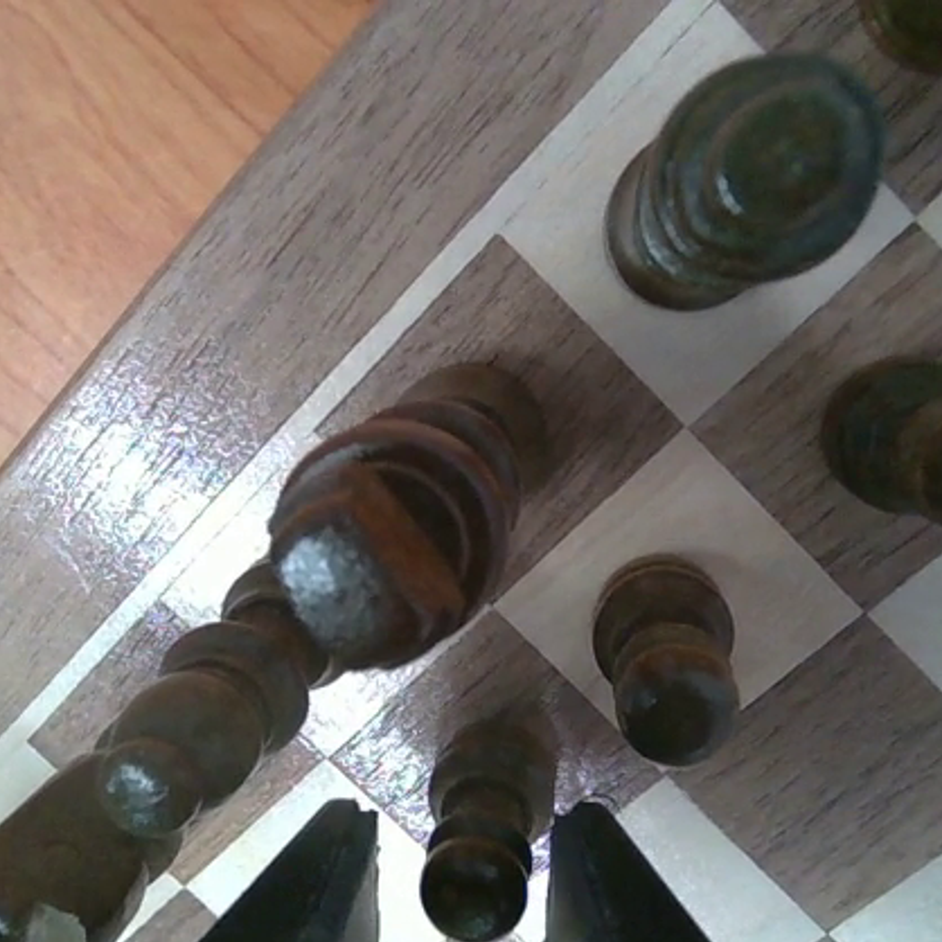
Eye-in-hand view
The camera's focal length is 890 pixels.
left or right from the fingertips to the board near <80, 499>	left
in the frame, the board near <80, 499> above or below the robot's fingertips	above
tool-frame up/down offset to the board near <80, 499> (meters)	up by 0.028
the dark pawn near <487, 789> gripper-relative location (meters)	right by 0.002, up by 0.004 and forward by 0.005
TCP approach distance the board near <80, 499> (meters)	0.030
